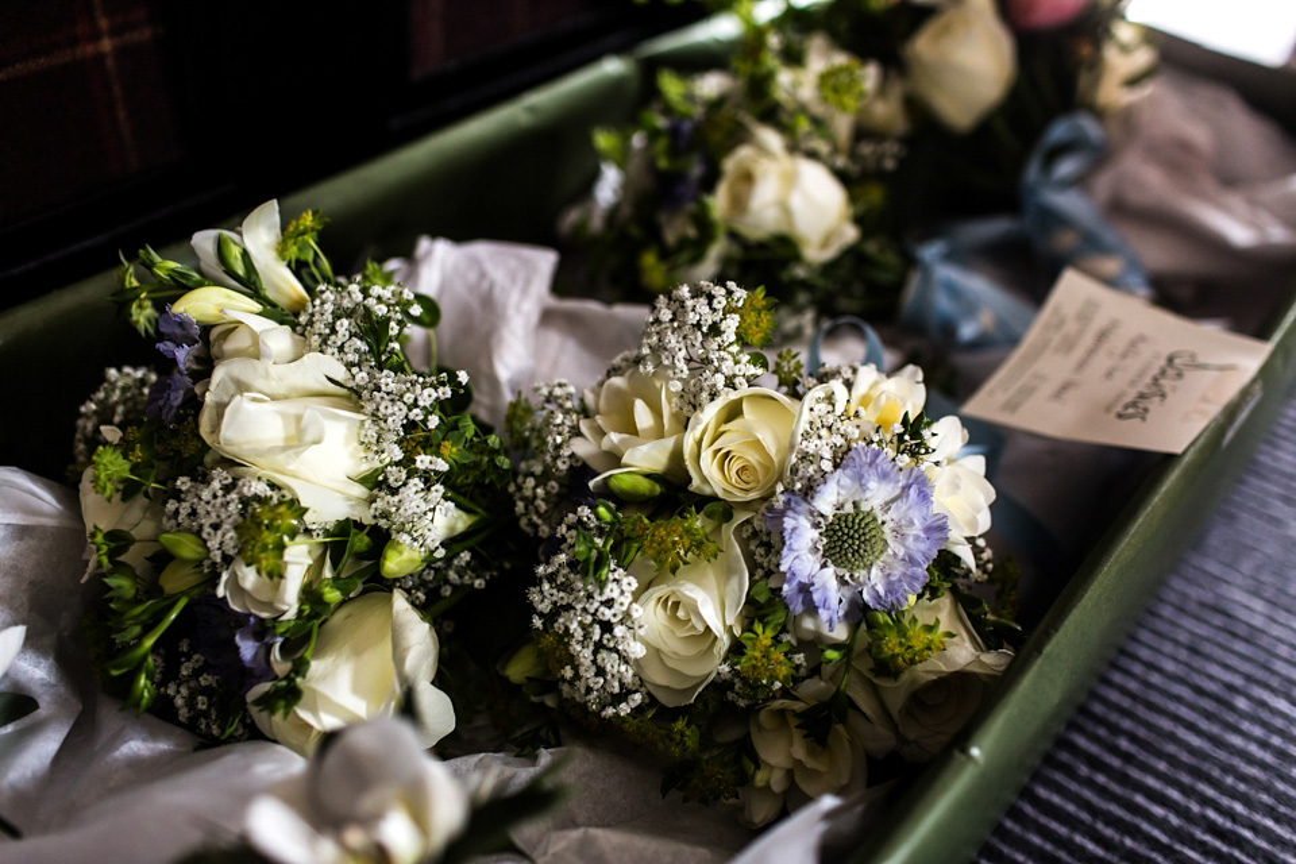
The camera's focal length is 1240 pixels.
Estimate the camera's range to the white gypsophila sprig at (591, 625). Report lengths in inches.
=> ~17.2in
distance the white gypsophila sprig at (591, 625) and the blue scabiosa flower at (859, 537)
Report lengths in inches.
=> ~3.9in
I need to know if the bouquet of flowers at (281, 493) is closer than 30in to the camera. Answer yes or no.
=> yes
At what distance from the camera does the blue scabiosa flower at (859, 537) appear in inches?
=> ~16.7in
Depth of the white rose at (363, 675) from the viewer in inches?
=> ~17.0in
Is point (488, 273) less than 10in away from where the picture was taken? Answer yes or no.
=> no
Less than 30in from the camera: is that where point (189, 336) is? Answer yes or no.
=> yes
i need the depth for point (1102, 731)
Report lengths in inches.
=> ~25.4in
